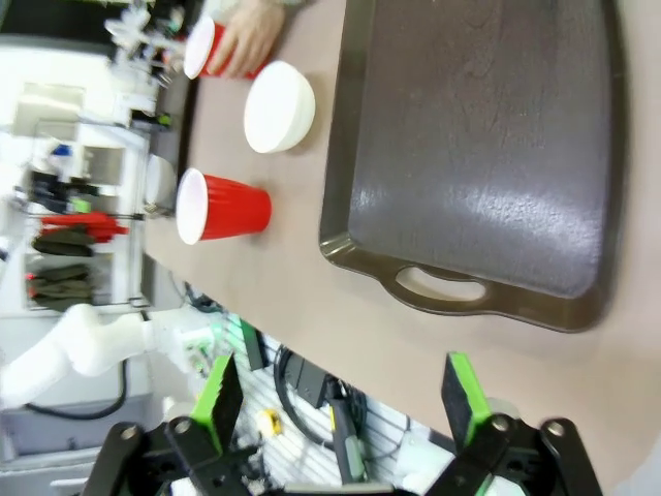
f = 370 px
[request] Is it the spot at (x=602, y=331) or the spot at (x=134, y=275) that's closer to the camera? Reply in plain English.
[reply] The spot at (x=602, y=331) is closer.
[request] distance camera the spot at (x=339, y=266)
Reply in plain English.
[reply] About 14.7 inches from the camera.
[request] Quick check: how far is the spot at (x=339, y=266) from the spot at (x=134, y=275)? Reply in plain English.
[reply] That's roughly 156.0 inches.
[request] If you measured from the camera, how much farther would the spot at (x=186, y=299) be than the spot at (x=585, y=205)? Reply in plain English.
[reply] That's about 31.4 inches.
[request] Say which is more distant from the camera: the spot at (x=399, y=248) or the spot at (x=178, y=86). Reply in plain English.
[reply] The spot at (x=178, y=86) is further away.
